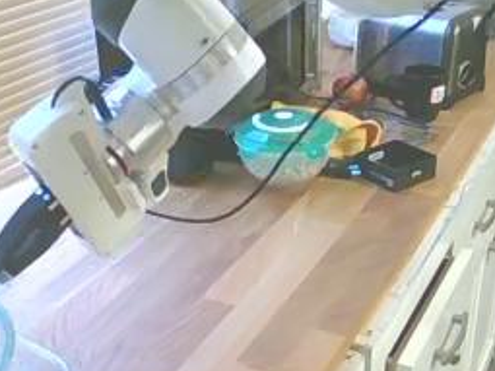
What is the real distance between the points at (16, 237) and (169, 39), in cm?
23.6
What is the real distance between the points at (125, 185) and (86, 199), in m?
0.051
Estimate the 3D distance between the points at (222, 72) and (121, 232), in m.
0.226
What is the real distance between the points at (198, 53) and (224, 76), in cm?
3.1
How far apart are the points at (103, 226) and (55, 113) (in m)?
0.153
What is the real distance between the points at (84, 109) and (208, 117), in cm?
11.4
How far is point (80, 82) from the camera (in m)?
0.706
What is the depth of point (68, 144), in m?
0.708
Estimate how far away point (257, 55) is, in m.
0.707
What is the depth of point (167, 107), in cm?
75.8
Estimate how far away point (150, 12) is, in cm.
66.4
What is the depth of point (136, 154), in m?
0.751
